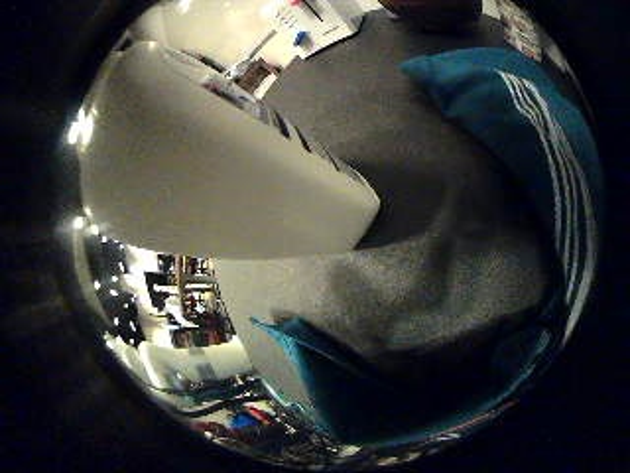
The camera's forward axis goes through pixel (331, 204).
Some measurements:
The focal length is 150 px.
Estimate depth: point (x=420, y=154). Point (x=420, y=154) is at a depth of 93 mm.
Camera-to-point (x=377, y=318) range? The range from the camera to point (x=377, y=318) is 79 mm.
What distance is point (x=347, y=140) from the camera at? The depth of point (x=347, y=140) is 133 mm.
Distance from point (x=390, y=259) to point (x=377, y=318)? A string stretched from point (x=377, y=318) to point (x=390, y=259) would measure 42 mm.
